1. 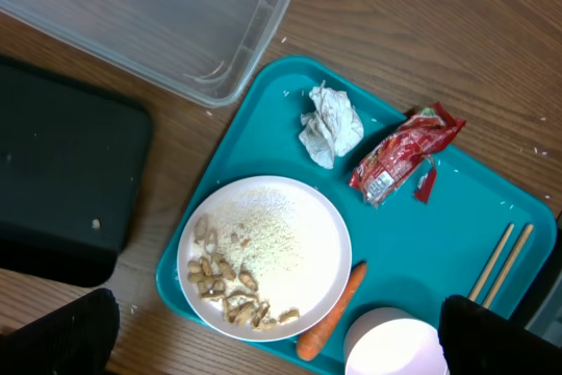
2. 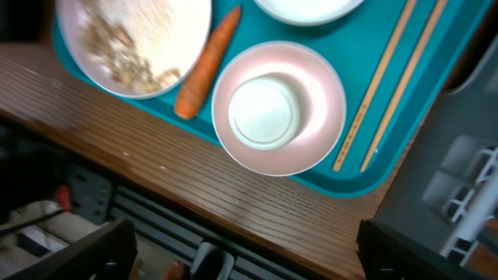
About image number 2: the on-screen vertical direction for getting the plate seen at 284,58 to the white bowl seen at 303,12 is up
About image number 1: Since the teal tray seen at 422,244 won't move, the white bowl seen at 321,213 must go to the right in the image to meet it.
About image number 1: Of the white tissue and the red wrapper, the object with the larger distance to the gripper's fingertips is the red wrapper.
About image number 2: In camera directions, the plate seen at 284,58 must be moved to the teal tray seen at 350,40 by 6.8 centimetres to the right, 2.6 centimetres up and 2.4 centimetres forward.
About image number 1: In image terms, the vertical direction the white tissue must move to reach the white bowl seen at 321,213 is down.
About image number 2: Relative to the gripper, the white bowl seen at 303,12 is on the right.
